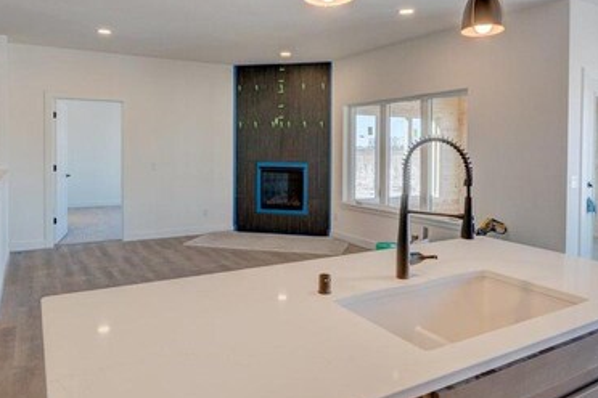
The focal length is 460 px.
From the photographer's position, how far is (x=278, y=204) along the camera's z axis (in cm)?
722

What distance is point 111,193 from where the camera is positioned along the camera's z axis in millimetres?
10470

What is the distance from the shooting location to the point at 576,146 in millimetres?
3905

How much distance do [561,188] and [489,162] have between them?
77 cm

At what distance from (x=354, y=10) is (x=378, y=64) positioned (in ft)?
5.68

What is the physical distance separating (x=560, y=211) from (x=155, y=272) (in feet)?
13.2

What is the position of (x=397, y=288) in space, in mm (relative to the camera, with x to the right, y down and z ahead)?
(352, 309, 1688)

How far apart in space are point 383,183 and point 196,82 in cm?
318

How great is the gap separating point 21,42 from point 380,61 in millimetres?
4519

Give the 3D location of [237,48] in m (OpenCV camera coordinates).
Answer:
(-0.81, -1.97, 5.80)

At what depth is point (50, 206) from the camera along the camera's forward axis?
6.10 meters

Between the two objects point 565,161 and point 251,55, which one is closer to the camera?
point 565,161

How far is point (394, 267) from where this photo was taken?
191 cm

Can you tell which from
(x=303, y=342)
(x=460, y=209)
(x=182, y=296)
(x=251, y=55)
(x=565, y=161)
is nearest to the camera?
(x=303, y=342)

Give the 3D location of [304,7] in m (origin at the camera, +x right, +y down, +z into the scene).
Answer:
(0.05, -1.76, 4.02)

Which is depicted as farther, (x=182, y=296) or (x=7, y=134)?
(x=7, y=134)

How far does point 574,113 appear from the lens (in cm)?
383

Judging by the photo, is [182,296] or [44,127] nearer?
[182,296]

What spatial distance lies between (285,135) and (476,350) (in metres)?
6.00

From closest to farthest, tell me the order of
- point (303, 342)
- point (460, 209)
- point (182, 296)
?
point (303, 342) → point (182, 296) → point (460, 209)

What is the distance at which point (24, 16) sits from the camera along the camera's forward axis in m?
4.41

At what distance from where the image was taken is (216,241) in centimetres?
661

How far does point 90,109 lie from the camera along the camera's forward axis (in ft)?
33.3
